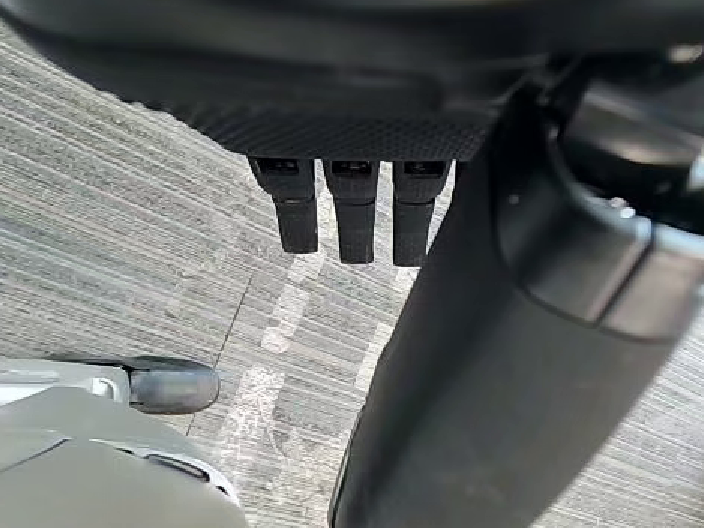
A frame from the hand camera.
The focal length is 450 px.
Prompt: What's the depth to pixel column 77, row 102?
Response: 57 cm

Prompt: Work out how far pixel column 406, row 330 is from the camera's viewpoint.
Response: 7 cm

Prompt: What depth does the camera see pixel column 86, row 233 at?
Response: 56 cm

